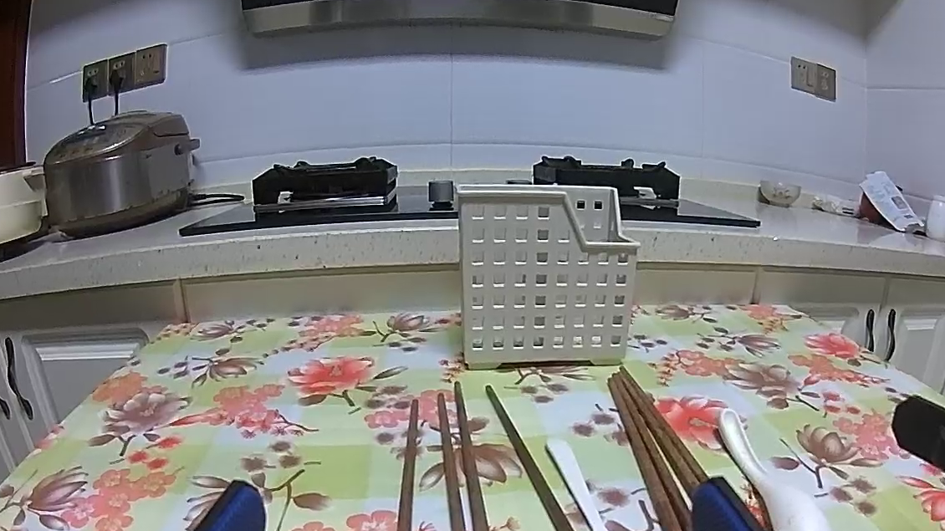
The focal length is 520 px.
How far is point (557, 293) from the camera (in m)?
0.414
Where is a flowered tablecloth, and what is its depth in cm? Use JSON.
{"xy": [231, 460], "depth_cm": 29.8}
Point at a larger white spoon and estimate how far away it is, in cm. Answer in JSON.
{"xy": [783, 493], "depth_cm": 23.8}
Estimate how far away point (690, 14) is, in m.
0.993
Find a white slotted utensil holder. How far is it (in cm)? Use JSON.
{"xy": [544, 284], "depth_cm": 41.2}
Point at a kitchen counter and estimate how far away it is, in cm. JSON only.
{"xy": [314, 247], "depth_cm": 53.0}
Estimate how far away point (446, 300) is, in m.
0.584
